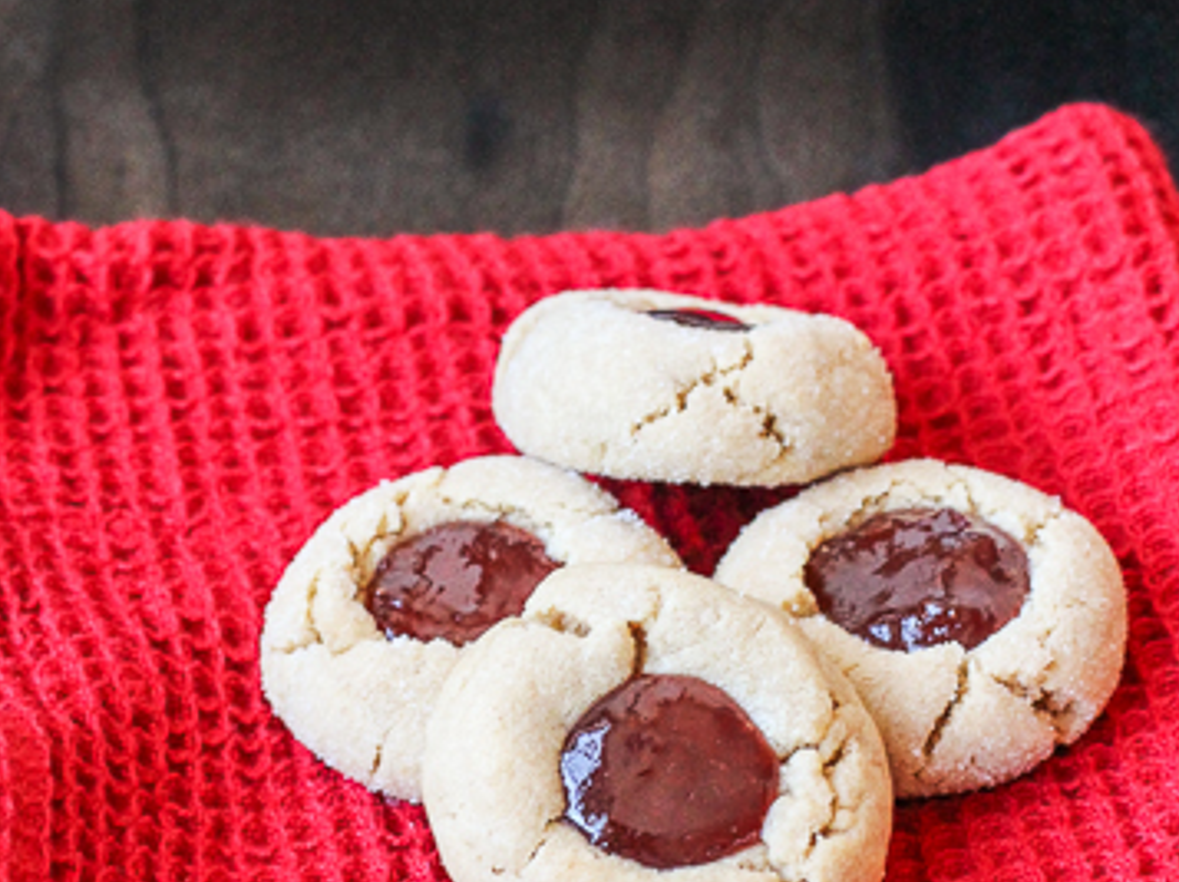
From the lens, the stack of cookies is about 374 mm away.
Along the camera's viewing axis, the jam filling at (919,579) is 394 mm out.
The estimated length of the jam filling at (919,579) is 25 mm.
